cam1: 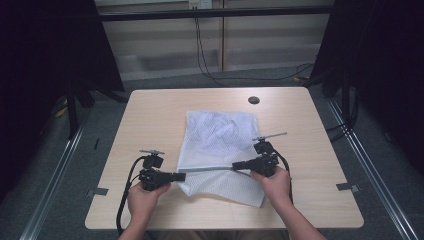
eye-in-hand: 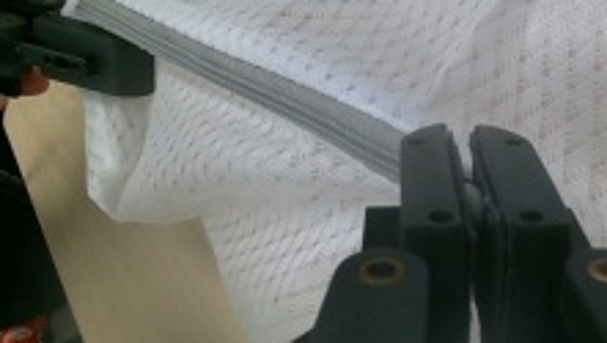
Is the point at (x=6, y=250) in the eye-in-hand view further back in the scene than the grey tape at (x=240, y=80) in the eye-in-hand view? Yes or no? Yes.
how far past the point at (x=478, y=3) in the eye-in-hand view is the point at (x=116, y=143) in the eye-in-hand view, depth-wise 66 mm.
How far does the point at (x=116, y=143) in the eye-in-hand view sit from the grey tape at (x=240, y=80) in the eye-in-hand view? 84 mm.
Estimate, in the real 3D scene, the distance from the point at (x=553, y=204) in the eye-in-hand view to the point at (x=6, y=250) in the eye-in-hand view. 1711 mm.
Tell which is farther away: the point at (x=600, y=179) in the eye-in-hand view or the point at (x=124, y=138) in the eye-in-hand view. The point at (x=124, y=138) in the eye-in-hand view.
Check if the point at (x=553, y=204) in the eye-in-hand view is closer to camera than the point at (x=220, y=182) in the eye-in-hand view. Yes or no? Yes.
